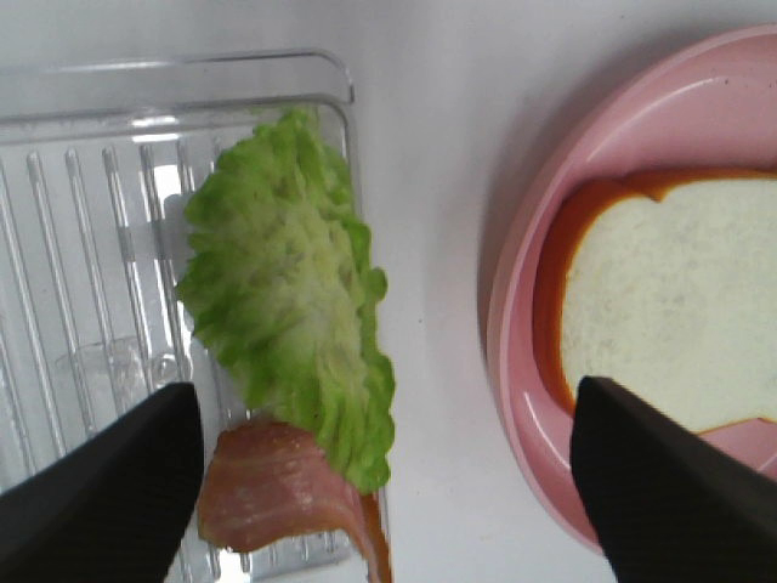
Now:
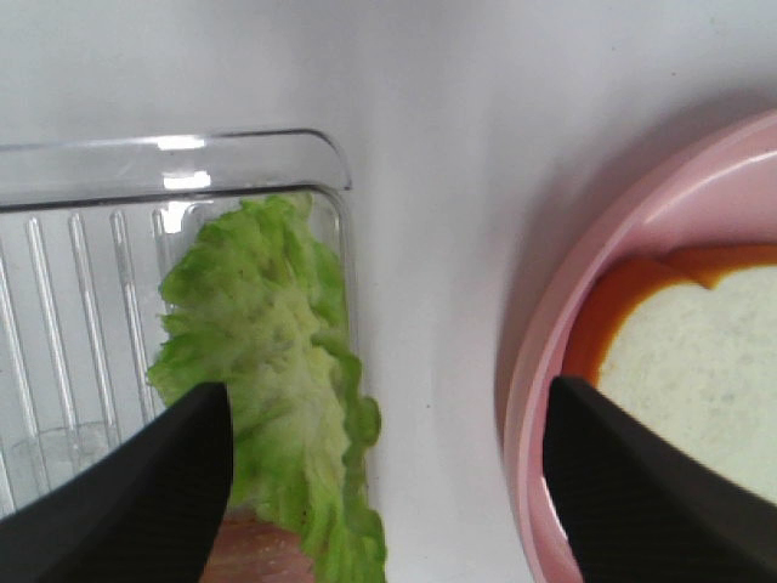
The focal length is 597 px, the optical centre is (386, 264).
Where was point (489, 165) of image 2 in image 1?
[467, 102]
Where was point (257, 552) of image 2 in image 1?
[275, 450]
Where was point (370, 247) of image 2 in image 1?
[366, 176]
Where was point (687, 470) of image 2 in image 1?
on the gripper
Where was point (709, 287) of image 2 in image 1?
[658, 199]
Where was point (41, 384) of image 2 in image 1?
[80, 302]
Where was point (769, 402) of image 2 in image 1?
[714, 302]
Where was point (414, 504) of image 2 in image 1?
[411, 410]
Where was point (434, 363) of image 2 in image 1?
[424, 281]
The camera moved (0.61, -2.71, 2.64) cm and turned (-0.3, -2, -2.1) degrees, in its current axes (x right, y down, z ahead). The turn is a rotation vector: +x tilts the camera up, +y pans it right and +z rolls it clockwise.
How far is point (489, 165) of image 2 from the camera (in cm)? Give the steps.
Same point in image 1: (467, 102)
Lens distortion: small
Without the rotation = (467, 102) rotated by (0.3, 2, 2.1) degrees = (494, 101)
Parallax in y = 101 - 165 = -64 px
Pixels from centre = 101 - 264 = -163 px
Depth = (focal length * move down - pixels from centre * move ahead) / parallax = (597 * (-2.71) - (-163) * 2.64) / (-64) = (-1617.87 - (-430.32)) / (-64) = -1187.55 / (-64) = 18.6 cm
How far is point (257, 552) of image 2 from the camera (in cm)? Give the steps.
Same point in image 1: (275, 450)
Lens distortion: small
Without the rotation = (275, 450) rotated by (0.3, 2, 2.1) degrees = (290, 442)
Parallax in y = 442 - 552 = -110 px
Pixels from centre = 442 - 264 = 178 px
Depth = (focal length * move down - pixels from centre * move ahead) / parallax = (597 * (-2.71) - 178 * 2.64) / (-110) = (-1617.87 - 469.92) / (-110) = -2087.79 / (-110) = 19.0 cm
